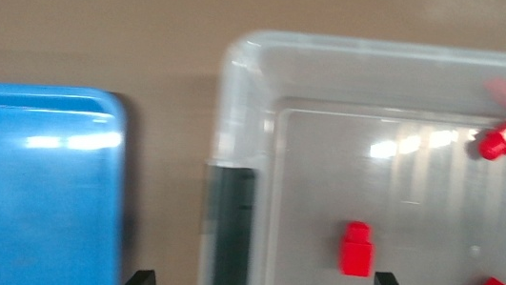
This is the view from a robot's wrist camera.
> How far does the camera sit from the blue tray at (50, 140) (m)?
The blue tray at (50, 140) is at a depth of 0.435 m.
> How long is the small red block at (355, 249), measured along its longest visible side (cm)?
The span of the small red block at (355, 249) along its longest direction is 5.9 cm.
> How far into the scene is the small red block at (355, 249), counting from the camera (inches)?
Along the camera's viewing axis, the small red block at (355, 249) is 15.8 in out.
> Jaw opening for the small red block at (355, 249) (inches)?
The width across the small red block at (355, 249) works out to 1.3 in.
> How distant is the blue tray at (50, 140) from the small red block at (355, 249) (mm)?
Between the small red block at (355, 249) and the blue tray at (50, 140), the distance is 376 mm.
